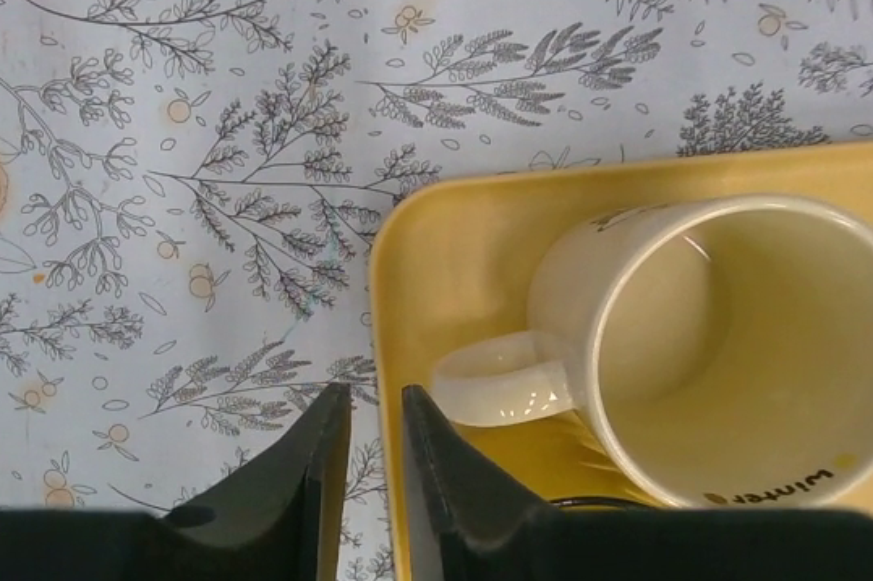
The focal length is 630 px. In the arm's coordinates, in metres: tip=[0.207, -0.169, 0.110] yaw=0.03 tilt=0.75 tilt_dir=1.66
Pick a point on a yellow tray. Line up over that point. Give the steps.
Yellow tray: at (457, 251)
Spot straight below the gripper: (388, 340)
Offset right in the image ≈ 0.026 m
Offset up in the image ≈ 0.034 m
Image right, in the arm's axes = (cos(yaw), sin(yaw)) = (cos(0.03), sin(0.03)) = (1.000, 0.030)
Image up, in the arm's axes = (-sin(yaw), cos(yaw)) = (-0.030, 1.000)
Move = offset right × image right + offset up × image up = 0.026 × (1.000, 0.030) + 0.034 × (-0.030, 1.000) = (0.025, 0.035) m
Goal = tip + move = (0.207, -0.169) + (0.025, 0.035) = (0.232, -0.134) m
Length of the move = √(0.025² + 0.035²) = 0.043 m
Lined up before the move (within 0.02 m)? 0.043 ≥ 0.02, so no
